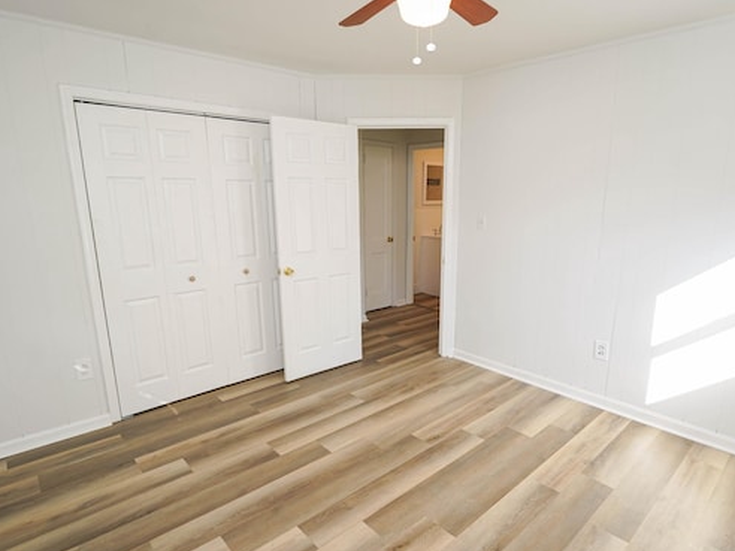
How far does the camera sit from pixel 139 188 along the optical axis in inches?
115

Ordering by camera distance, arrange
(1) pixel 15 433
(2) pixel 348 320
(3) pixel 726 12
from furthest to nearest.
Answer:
(2) pixel 348 320 > (1) pixel 15 433 > (3) pixel 726 12

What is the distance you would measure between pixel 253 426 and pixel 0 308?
1551 millimetres

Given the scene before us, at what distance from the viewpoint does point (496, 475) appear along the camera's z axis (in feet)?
7.24

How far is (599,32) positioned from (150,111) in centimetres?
283

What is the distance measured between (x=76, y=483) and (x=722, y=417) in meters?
3.67

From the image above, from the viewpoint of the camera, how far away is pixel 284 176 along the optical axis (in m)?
3.26

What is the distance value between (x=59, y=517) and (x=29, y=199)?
1.71m

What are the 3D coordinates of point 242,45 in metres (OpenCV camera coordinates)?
(-0.79, -1.49, 2.91)

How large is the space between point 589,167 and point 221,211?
2.62m

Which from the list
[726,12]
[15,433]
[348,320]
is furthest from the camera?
[348,320]

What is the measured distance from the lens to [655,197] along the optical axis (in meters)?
2.51

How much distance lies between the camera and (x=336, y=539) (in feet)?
6.05

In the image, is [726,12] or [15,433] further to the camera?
[15,433]

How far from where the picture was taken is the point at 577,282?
2936 mm

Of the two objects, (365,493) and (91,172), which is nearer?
(365,493)

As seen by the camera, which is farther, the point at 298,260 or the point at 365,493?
the point at 298,260

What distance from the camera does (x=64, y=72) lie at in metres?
2.64

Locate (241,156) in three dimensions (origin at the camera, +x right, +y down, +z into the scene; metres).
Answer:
(-0.92, -0.88, 3.29)

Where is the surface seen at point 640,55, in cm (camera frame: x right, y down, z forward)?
(168, -134, 250)

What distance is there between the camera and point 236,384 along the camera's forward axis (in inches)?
136

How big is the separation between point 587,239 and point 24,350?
142 inches

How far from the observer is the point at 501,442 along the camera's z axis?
2.50 m
